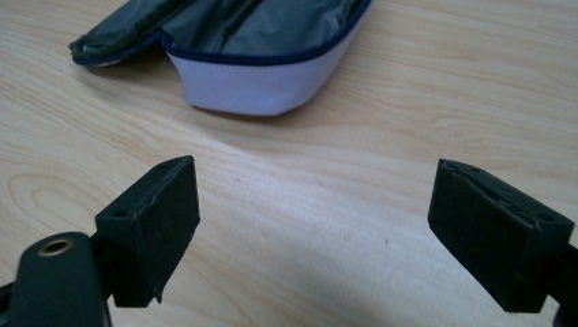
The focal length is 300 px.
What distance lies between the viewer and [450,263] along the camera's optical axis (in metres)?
0.142

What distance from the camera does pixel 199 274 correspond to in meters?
0.144

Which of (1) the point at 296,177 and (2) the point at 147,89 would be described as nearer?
(1) the point at 296,177

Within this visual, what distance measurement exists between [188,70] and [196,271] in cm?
11.3

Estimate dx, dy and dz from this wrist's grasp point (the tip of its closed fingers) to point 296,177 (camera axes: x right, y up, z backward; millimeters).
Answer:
(-4, -2, -60)

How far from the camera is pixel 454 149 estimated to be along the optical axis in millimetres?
179

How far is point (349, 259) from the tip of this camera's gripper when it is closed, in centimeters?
5.7

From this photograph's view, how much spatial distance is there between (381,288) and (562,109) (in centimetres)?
17.4

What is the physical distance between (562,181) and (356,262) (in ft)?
0.416

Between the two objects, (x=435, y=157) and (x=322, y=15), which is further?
(x=322, y=15)

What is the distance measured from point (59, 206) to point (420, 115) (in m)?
0.227

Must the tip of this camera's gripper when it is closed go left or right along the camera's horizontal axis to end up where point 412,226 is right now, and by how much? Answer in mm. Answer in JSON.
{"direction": "right", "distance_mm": 55}

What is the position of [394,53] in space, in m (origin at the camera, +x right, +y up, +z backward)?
(0.083, 0.086, -0.231)

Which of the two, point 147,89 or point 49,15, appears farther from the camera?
point 49,15

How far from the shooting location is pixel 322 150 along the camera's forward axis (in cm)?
18.2

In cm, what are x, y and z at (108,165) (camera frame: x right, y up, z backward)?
(-11.1, -0.1, -18.2)

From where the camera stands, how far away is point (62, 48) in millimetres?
255

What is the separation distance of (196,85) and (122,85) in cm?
8.3

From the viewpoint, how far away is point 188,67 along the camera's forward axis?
173 millimetres

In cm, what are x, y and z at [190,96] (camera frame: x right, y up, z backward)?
(-6.4, 4.3, -19.1)

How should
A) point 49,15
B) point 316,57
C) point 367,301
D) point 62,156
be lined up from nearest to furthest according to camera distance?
point 367,301 → point 316,57 → point 62,156 → point 49,15

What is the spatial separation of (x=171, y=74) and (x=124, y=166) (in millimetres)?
86

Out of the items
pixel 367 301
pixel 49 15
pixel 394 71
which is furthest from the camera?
pixel 49 15

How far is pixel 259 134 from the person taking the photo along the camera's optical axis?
19.1 centimetres

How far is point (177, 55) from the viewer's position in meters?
0.172

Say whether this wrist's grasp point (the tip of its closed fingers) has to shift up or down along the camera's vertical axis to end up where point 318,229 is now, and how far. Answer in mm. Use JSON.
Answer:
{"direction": "down", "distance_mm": 28}

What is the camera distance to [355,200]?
16.3cm
